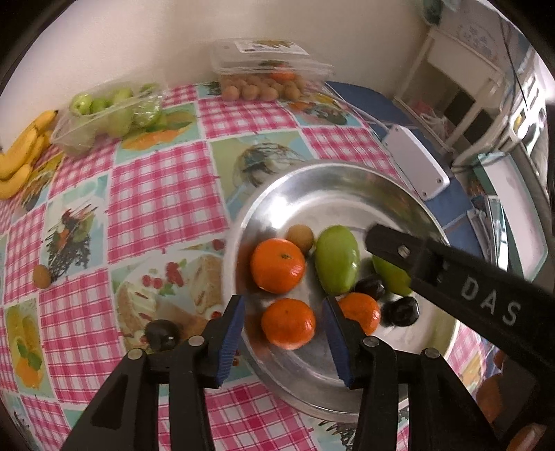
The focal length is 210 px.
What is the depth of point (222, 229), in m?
0.18
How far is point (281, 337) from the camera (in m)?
0.13
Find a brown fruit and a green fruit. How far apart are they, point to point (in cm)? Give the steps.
Brown fruit: at (299, 233), depth ≈ 17.0 cm
Green fruit: at (336, 254), depth ≈ 15.5 cm
Difference across the image ≈ 3.1 cm
Depth difference = 17.0 - 15.5 = 1.5 cm
Straight-line distance = sqrt(difference across the image^2 + depth difference^2) = sqrt(3.1^2 + 1.5^2) = 3.4 cm
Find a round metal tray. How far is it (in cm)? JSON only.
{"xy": [321, 194], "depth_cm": 20.4}
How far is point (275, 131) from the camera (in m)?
0.24
